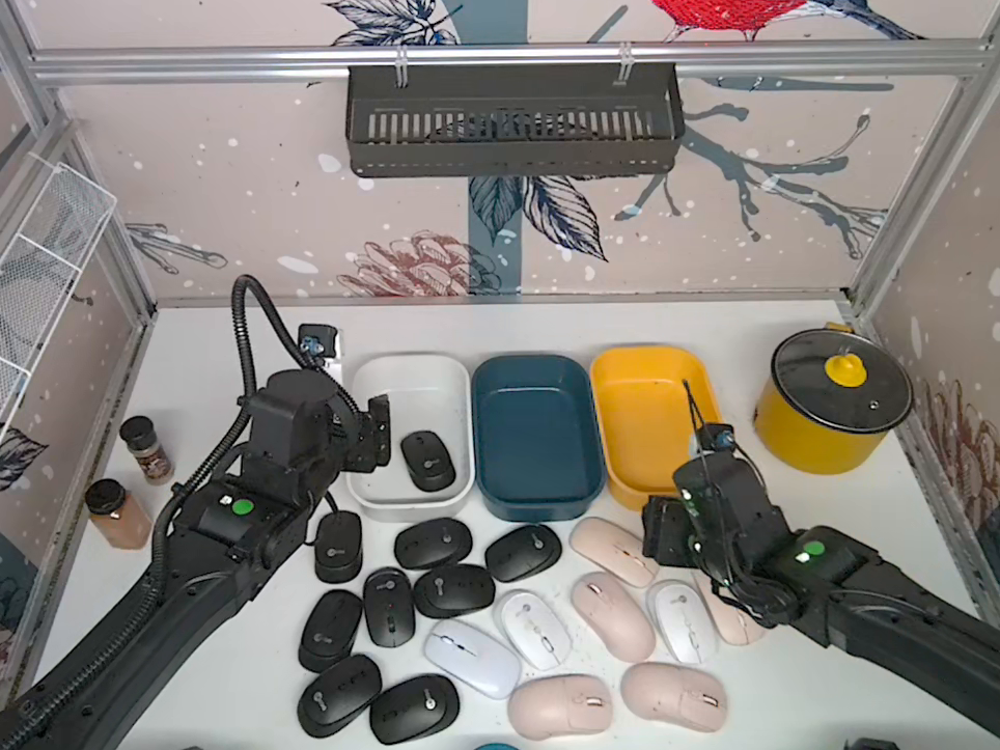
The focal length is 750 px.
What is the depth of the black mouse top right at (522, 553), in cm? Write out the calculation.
Physical size: about 10.1 cm
Edges: (484, 566), (561, 540)
Size in pixels = sqrt((561 - 484)^2 + (566 - 540)^2) = 81 px
Distance = focal length * physical size / size in pixels = 750 * 10.1 / 81 = 93.5 cm
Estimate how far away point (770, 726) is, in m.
0.82
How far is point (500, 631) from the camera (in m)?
0.87
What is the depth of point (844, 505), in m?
1.00
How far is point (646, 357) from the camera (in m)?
1.08
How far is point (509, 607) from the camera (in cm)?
87.9
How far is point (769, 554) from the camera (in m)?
0.64
